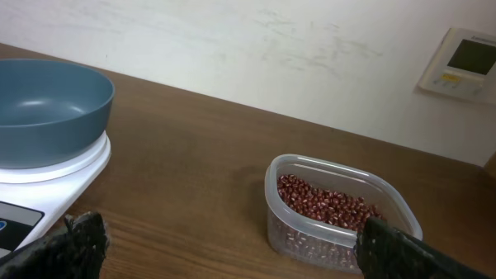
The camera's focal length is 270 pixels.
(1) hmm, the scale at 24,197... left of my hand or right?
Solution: left
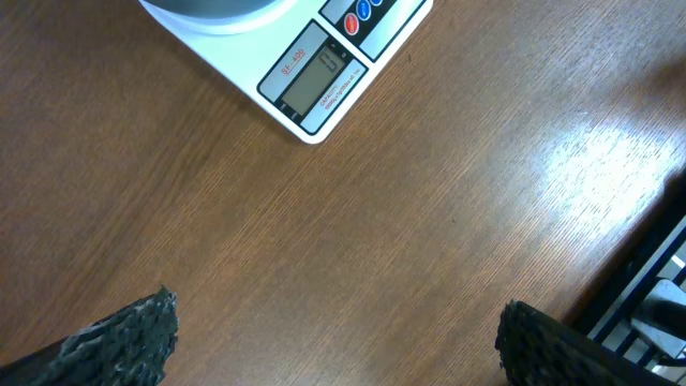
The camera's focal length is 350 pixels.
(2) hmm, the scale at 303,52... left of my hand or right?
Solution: left
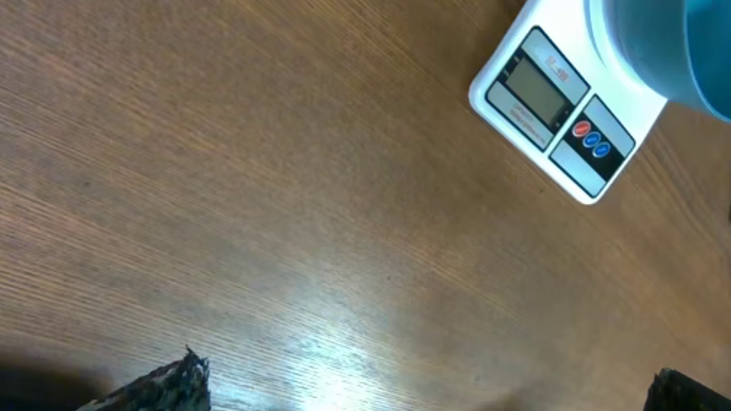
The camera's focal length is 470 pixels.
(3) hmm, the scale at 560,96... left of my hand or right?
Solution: right
